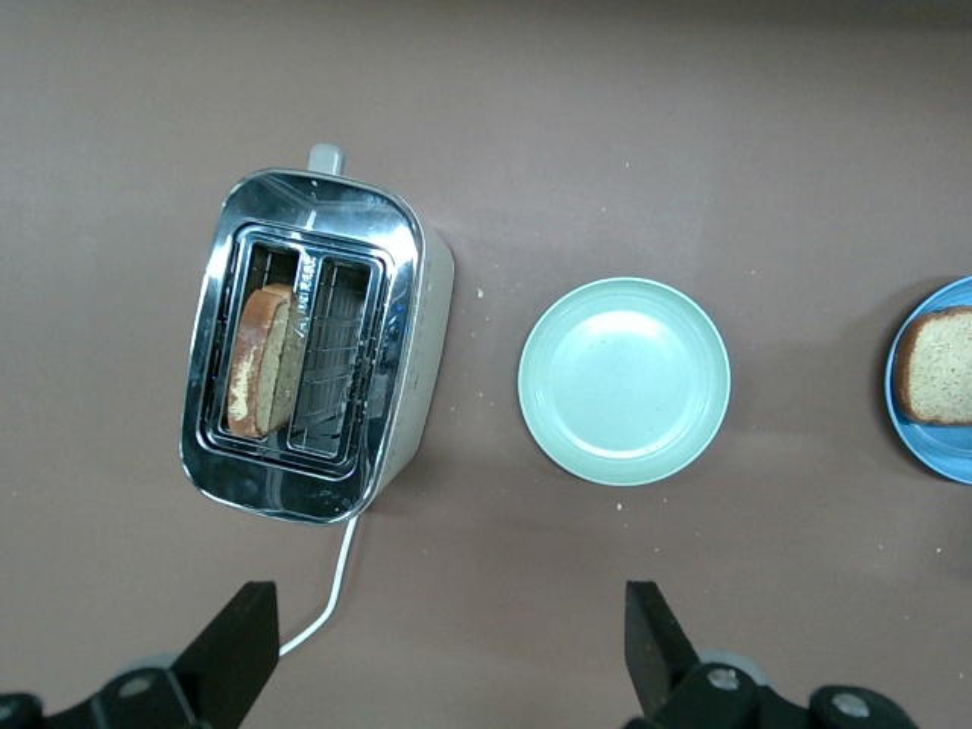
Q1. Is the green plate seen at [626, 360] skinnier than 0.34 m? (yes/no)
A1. yes

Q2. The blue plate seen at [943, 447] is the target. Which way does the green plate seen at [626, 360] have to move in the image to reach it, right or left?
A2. right

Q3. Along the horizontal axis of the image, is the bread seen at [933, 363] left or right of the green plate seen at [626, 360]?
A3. right

